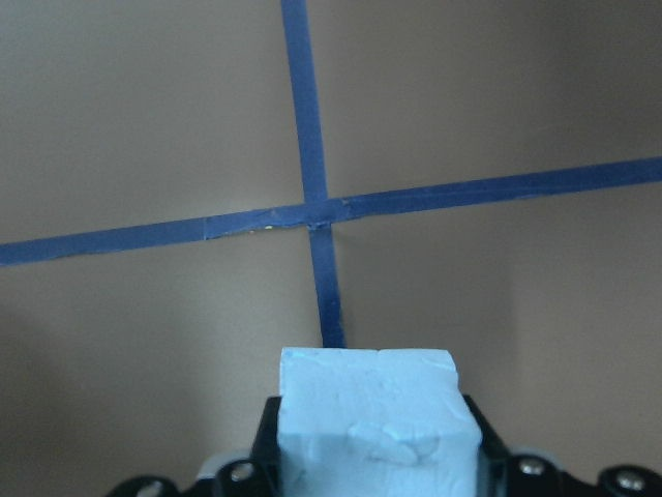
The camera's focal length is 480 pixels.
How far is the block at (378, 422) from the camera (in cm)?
12.4
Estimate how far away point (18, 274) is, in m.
0.215
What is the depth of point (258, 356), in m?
0.213
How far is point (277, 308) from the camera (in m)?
0.210
